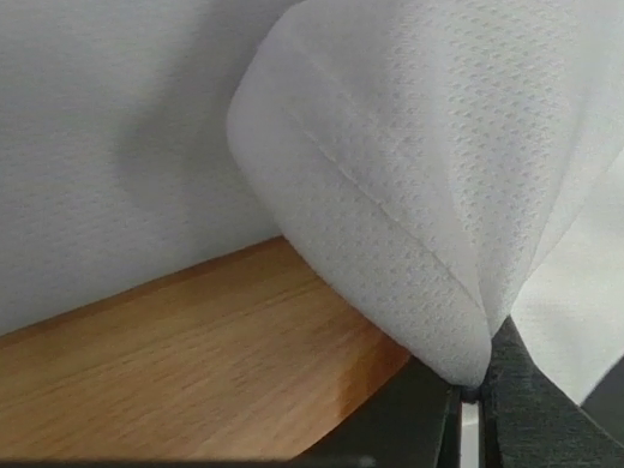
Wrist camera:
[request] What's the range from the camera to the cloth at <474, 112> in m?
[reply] 0.102 metres
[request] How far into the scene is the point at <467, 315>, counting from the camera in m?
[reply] 0.103 metres
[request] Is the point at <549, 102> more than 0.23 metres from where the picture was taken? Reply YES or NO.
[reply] NO
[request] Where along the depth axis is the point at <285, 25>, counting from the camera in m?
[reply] 0.112 metres
